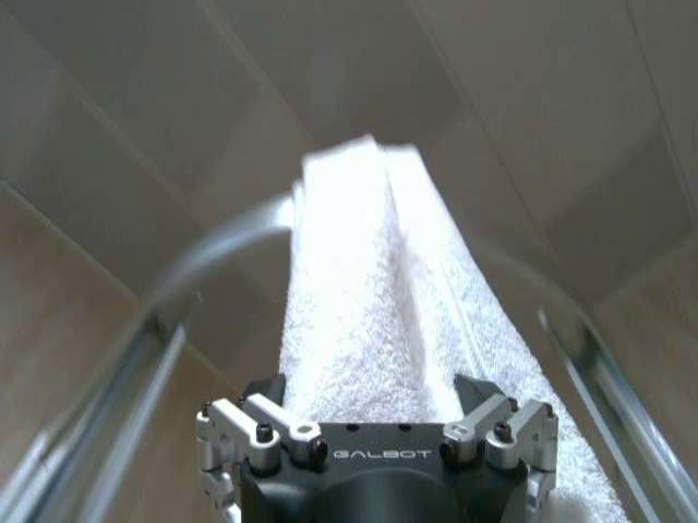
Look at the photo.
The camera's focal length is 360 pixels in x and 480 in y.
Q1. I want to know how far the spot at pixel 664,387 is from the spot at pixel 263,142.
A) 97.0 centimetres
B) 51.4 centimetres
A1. A)

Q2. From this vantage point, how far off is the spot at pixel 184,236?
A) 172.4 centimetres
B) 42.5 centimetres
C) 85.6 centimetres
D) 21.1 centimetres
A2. C)

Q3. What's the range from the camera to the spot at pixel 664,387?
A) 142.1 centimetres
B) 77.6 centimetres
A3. B)

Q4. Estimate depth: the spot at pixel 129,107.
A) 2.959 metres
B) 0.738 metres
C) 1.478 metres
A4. B)

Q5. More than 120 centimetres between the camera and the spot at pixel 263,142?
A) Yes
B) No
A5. B)

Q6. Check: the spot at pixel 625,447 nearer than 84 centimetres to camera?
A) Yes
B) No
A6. A)

